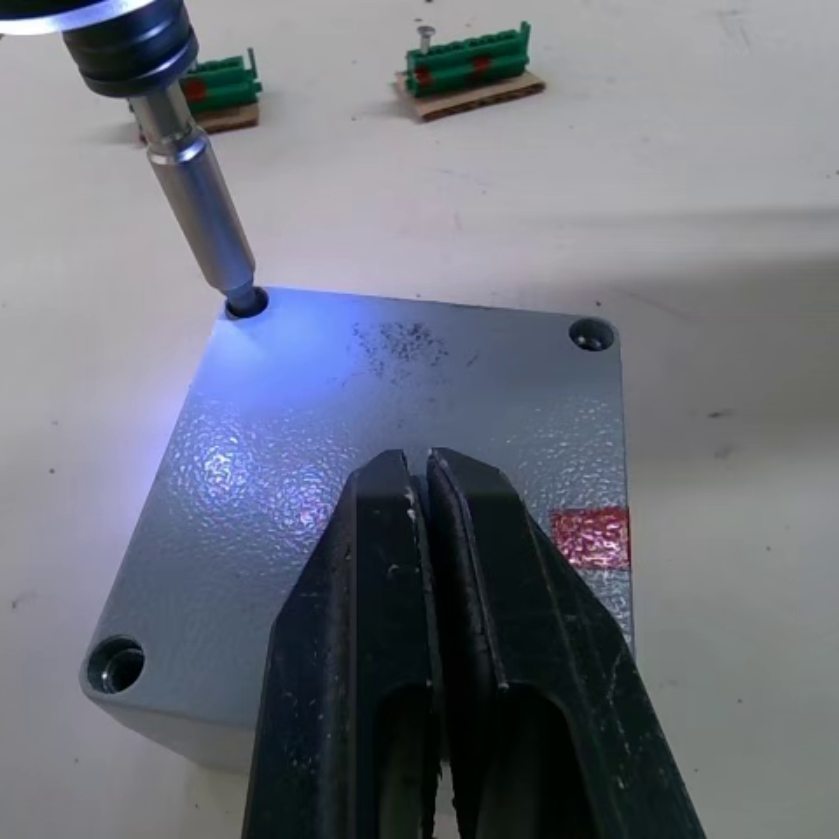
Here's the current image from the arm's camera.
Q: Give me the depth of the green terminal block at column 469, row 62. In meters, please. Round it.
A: 0.25 m
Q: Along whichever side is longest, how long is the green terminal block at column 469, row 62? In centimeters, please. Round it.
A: 5 cm
